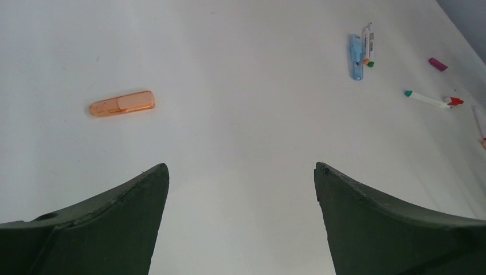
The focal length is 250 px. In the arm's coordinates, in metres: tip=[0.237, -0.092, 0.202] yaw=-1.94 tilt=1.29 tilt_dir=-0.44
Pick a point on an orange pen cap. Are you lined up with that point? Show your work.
Orange pen cap: pixel (138, 101)
Spot straight below the gripper: (208, 208)
Offset right in the image ≈ -0.108 m
Offset up in the image ≈ 0.144 m
Image right, in the arm's axes = (cos(yaw), sin(yaw)) = (cos(-1.94), sin(-1.94)) = (-0.361, -0.933)
Image up, in the arm's axes = (-sin(yaw), cos(yaw)) = (0.933, -0.361)
Move = offset right × image right + offset up × image up = -0.108 × (-0.361, -0.933) + 0.144 × (0.933, -0.361) = (0.173, 0.049) m
New position = tip + move = (0.237, -0.092) + (0.173, 0.049) = (0.410, -0.043) m
Length of the move = √(0.173² + 0.049²) = 0.180 m
Lined up (within 0.02 m)? 0.180 ≥ 0.02, so no
